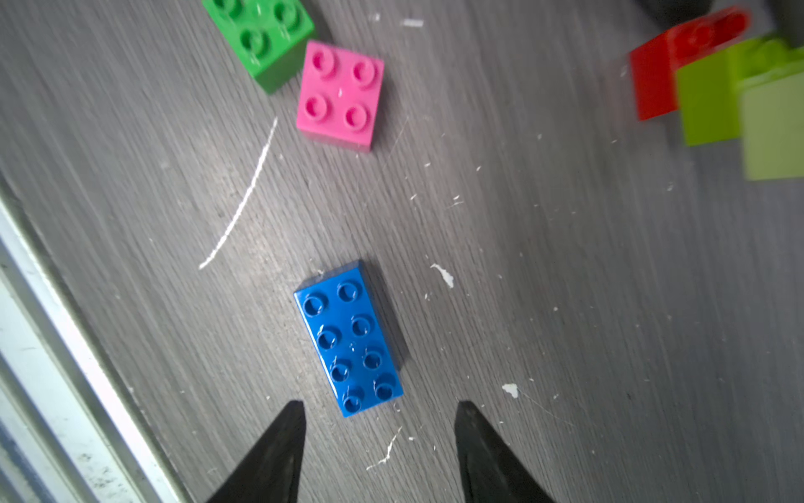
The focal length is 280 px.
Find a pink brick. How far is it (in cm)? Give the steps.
Pixel: (341, 81)
Edge pixels: (301, 89), (377, 102)
Span in pixels = √((377 - 301)² + (102 - 89)²) = 77 px
Actual span ≈ 3.1 cm
Distance = focal length · actual span / span in pixels = 280 · 3.1 / 77 = 11.3 cm
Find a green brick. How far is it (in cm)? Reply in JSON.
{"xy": [266, 28], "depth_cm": 10.9}
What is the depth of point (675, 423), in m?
0.167
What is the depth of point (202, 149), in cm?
13.2
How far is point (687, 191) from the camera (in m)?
0.147
